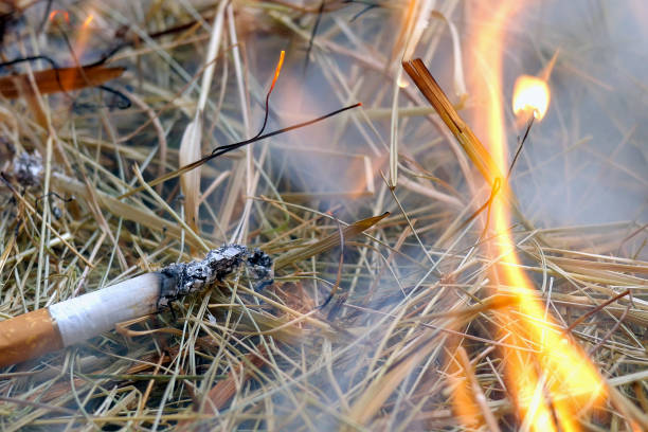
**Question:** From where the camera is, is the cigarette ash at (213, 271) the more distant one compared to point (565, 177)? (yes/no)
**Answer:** no

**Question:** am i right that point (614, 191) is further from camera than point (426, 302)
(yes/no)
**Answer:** yes

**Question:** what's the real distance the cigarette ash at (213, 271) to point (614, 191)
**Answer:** 9.2 cm

